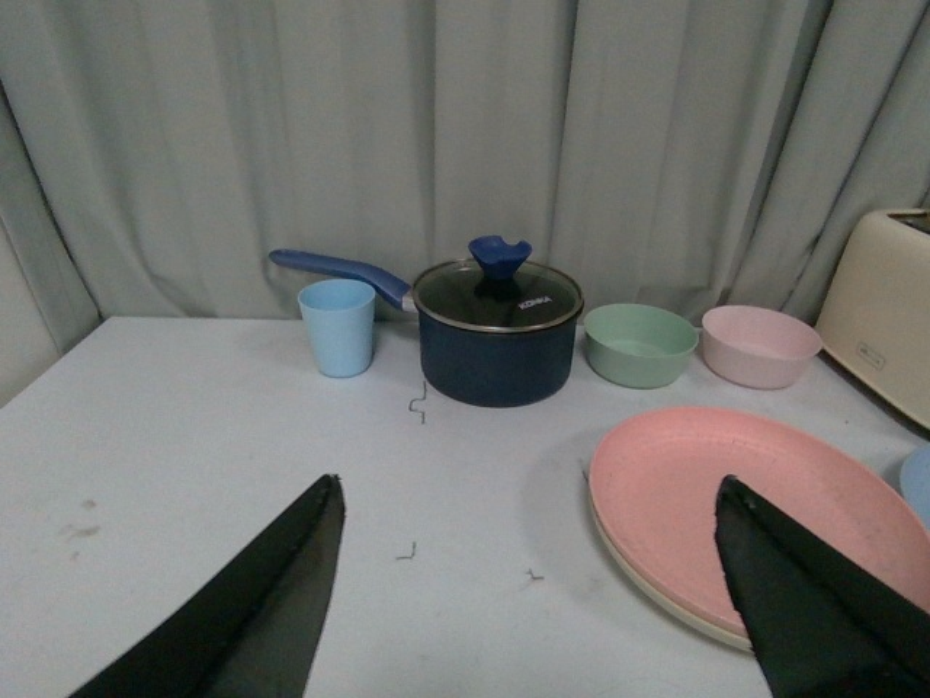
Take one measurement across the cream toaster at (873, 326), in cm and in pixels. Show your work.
Physical size ≈ 18.3 cm
Edges: (873, 213), (873, 390)
Apparent size = 390 − 213 = 177 px
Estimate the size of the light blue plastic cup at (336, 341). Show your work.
Physical size ≈ 10.1 cm
Edges: (336, 279), (336, 377)
Apparent size = 377 − 279 = 98 px
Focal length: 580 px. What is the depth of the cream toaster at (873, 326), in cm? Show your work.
Distance = focal length × physical size / apparent size = 580 × 18.3 / 177 = 60.0 cm
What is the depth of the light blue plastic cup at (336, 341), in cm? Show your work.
Distance = focal length × physical size / apparent size = 580 × 10.1 / 98 = 59.8 cm
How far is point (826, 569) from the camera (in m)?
0.08
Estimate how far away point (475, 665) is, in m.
0.34
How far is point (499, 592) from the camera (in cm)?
37.9
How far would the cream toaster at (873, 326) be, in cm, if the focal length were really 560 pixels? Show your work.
Distance = focal length × physical size / apparent size = 560 × 18.3 / 177 = 57.9 cm
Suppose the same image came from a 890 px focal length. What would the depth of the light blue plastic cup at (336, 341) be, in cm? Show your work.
Distance = focal length × physical size / apparent size = 890 × 10.1 / 98 = 91.7 cm
